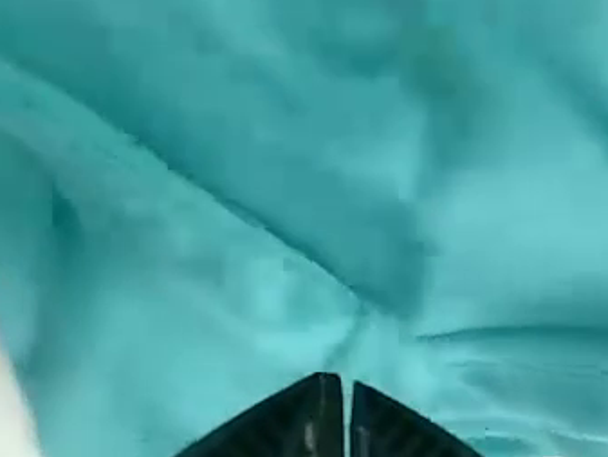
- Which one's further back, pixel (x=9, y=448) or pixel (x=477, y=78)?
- Pixel (x=9, y=448)
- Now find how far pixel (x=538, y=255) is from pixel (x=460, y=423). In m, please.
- 0.044m
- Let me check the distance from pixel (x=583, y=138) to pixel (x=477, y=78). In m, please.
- 0.026m
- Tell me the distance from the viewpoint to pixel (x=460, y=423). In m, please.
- 0.184m
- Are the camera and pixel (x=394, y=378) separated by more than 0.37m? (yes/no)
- No
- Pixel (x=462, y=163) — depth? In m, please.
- 0.167m
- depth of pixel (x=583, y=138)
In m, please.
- 0.166m
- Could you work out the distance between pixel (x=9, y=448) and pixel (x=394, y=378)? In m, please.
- 0.096m
